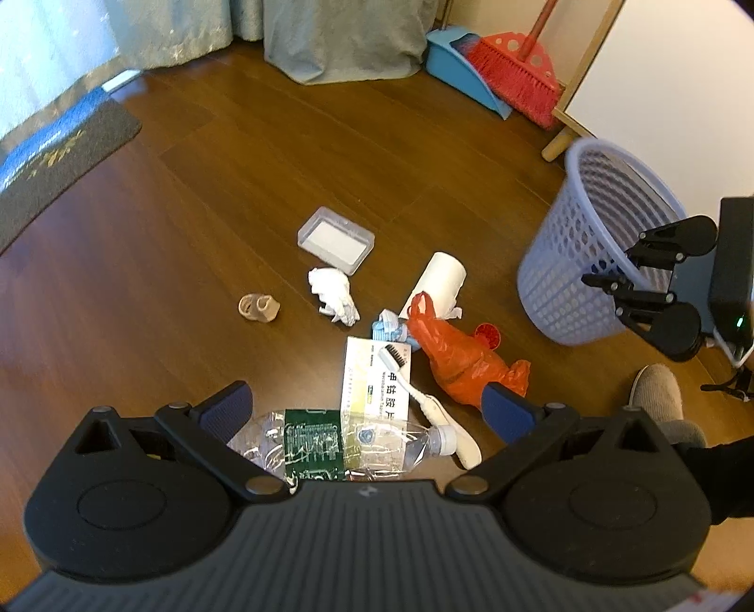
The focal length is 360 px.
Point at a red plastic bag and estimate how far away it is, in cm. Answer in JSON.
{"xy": [464, 366], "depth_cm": 35.6}
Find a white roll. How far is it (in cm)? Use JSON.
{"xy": [443, 277], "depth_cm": 43.2}
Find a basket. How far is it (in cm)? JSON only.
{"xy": [611, 198], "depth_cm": 40.5}
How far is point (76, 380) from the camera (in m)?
0.327
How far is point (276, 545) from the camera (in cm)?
4.5
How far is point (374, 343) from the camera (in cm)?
39.6
